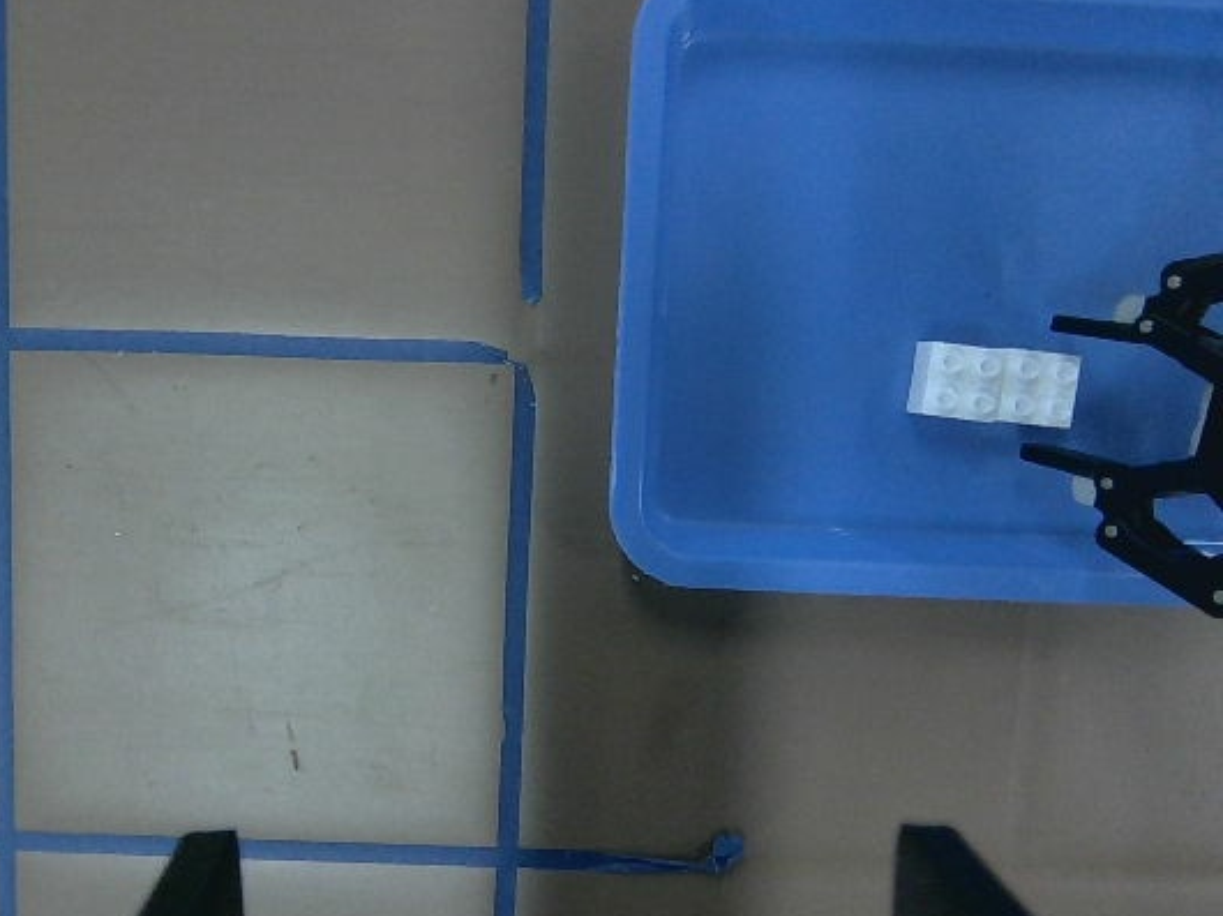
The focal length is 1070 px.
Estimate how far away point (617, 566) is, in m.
0.495
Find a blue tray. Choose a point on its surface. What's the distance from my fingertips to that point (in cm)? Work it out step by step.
Where the fingertips would meet: pixel (573, 839), depth ≈ 16.0 cm
Blue tray: pixel (891, 153), depth ≈ 47.4 cm
Forward = object depth − fingertip depth = 47.4 − 16.0 = 31.4 cm
Right of the fingertips ≈ 16.4 cm
Down from the fingertips ≈ -19.0 cm
Total distance = √(forward² + right² + down²) = √(31.4² + 16.4² + (-19.0)²) = 40.2 cm
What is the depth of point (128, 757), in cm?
50.6
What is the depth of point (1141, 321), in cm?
41.5
